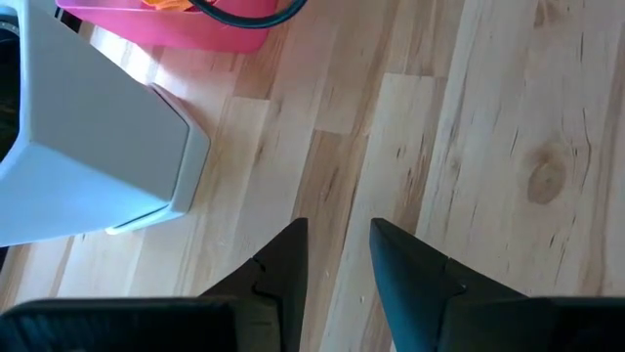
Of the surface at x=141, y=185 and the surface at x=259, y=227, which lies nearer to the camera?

The surface at x=141, y=185.

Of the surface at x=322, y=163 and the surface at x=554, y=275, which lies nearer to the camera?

The surface at x=554, y=275.

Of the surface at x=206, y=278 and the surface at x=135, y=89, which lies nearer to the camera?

The surface at x=135, y=89.

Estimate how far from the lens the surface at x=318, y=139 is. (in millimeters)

241 mm.

